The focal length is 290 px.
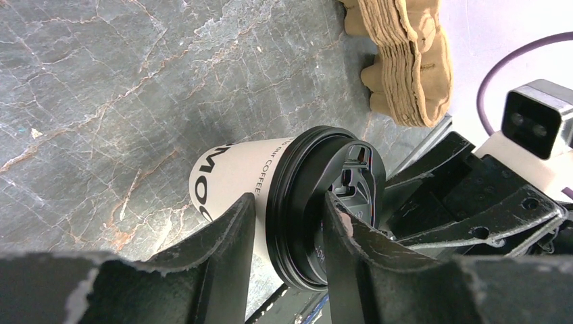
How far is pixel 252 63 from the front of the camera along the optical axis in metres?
0.250

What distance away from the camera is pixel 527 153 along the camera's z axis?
0.205 m

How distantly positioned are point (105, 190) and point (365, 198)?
0.518ft

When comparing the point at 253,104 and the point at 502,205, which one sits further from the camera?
the point at 253,104

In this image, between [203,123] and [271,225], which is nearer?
[271,225]

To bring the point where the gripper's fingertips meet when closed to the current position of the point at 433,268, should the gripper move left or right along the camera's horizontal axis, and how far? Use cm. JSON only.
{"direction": "right", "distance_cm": 2.1}

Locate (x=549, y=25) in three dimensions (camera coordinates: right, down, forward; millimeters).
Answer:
(436, -233, 491)

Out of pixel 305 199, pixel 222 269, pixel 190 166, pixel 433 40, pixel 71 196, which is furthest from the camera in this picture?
pixel 433 40

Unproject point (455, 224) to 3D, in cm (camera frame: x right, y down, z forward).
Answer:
(10.6, 4.0, 18.7)

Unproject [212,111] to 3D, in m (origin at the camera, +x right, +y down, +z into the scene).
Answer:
(-0.061, -0.040, 0.227)

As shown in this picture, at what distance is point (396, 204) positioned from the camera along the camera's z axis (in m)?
0.233

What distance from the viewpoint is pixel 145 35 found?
18.7 cm

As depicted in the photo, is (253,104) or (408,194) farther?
(253,104)

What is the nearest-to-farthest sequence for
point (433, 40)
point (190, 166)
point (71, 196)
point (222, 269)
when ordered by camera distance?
point (222, 269), point (71, 196), point (190, 166), point (433, 40)

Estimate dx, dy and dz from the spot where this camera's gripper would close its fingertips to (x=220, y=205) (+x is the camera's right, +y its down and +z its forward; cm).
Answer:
(-4.0, 0.7, 2.5)

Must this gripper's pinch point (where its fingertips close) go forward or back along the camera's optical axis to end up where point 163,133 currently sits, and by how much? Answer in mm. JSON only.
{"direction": "forward", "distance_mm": 52}

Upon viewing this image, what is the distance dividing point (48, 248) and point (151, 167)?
0.230 ft

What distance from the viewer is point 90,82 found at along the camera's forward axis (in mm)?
168

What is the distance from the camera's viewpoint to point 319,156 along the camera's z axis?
0.141 meters

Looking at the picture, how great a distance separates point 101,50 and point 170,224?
121 millimetres

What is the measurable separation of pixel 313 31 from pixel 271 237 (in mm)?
240

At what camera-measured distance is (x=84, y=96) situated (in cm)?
16.7

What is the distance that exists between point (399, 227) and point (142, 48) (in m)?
0.232

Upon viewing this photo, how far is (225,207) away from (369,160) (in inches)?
3.41

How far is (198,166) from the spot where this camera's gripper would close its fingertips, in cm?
8.8

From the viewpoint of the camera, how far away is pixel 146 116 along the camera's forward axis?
192 millimetres

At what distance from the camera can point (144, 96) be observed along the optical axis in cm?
19.0
